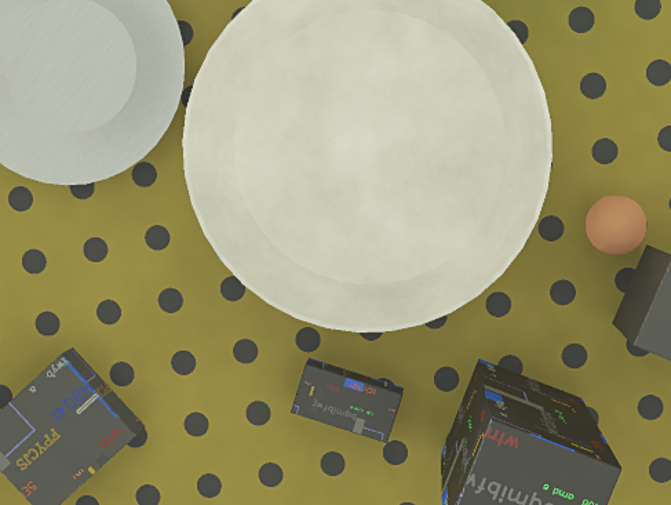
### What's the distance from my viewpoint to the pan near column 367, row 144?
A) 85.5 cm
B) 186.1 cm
A) 85.5 cm

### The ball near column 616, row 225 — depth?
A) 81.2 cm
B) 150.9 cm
A) 81.2 cm

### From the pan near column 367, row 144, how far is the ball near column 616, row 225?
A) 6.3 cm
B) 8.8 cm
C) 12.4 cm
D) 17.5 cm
D) 17.5 cm

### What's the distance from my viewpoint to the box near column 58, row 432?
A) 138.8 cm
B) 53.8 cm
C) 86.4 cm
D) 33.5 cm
C) 86.4 cm

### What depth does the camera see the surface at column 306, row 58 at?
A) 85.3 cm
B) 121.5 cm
A) 85.3 cm

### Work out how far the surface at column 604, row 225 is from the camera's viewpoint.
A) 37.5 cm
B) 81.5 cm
B) 81.5 cm

